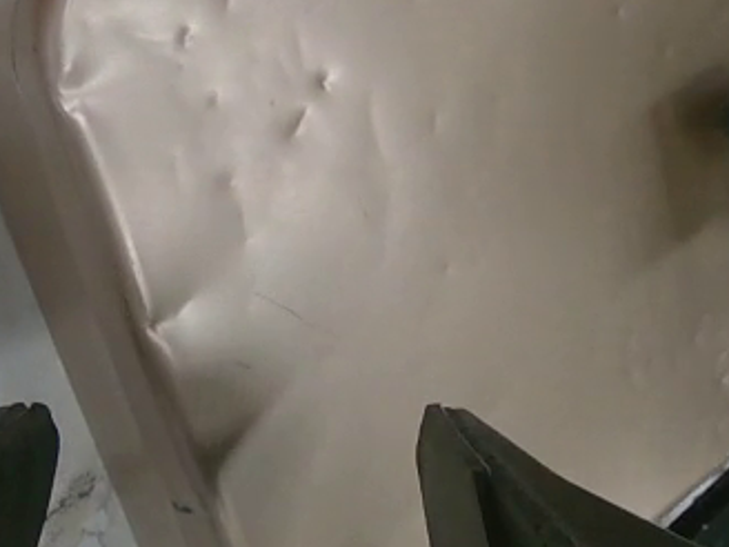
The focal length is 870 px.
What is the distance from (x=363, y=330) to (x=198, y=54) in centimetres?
6.4

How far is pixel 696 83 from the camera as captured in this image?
0.23m

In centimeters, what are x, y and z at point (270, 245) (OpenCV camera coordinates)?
(-1.8, -0.5, 16.3)

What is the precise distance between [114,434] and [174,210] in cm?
6.6

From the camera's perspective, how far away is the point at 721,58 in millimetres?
236

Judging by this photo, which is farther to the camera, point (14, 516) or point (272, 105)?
point (272, 105)

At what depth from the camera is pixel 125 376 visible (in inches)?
6.29

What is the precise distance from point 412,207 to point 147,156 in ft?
0.19

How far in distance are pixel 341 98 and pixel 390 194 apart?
0.02 metres

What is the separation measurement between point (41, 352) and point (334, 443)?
0.260 feet

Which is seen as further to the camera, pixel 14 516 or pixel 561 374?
pixel 561 374

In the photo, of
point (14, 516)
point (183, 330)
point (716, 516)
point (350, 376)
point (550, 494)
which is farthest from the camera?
point (716, 516)

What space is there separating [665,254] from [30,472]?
0.17m

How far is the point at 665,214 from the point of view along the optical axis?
0.756 feet

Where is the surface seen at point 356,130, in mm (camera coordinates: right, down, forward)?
(-2, -28, 171)

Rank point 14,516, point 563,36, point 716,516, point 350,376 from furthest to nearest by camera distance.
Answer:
point 716,516
point 563,36
point 350,376
point 14,516

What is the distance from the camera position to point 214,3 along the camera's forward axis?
15.0 cm

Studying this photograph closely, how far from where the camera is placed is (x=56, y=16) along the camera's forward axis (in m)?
0.14

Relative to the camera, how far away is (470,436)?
0.412 feet

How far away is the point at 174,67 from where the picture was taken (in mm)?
148

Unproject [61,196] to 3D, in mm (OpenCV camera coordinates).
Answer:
(-52, -13, 146)

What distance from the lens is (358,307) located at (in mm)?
177
